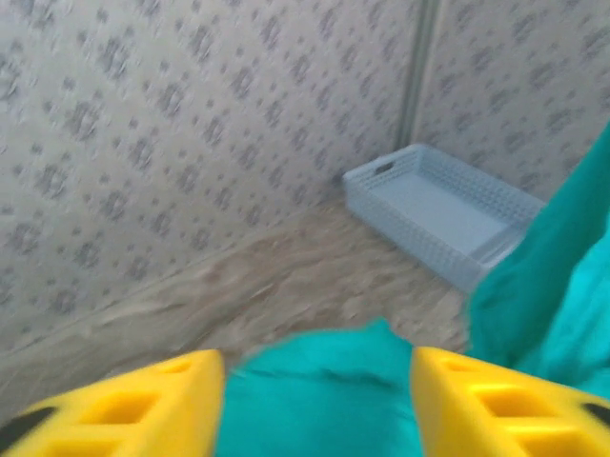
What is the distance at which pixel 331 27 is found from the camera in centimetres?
62.9

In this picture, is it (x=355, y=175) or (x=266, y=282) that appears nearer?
(x=266, y=282)

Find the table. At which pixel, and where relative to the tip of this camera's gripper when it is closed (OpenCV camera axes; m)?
(286, 276), offset (-0.042, 0.049, 0.571)

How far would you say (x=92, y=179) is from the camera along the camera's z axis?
50.1cm

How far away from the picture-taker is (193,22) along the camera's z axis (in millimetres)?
483

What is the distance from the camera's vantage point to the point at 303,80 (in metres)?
0.650

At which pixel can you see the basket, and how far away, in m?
(448, 205), 0.834 m

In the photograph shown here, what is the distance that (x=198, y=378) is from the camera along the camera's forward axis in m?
0.077

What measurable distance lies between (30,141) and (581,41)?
2.621 ft

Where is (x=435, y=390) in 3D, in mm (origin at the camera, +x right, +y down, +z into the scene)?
(26, 33, 76)

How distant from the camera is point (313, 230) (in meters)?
0.762

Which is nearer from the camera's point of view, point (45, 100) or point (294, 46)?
point (45, 100)

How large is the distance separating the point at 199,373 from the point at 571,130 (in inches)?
30.50

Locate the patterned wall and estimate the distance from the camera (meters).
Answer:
[191, 124], 0.554 meters

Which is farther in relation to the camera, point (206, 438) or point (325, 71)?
point (325, 71)

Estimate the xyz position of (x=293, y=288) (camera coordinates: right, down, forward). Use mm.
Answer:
(-28, 103, 643)

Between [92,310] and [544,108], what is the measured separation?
33.44 inches

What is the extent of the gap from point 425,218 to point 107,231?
1.967 feet

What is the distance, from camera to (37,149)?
17.35 inches

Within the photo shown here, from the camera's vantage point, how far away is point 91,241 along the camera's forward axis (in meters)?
0.544

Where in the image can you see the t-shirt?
(553, 276)
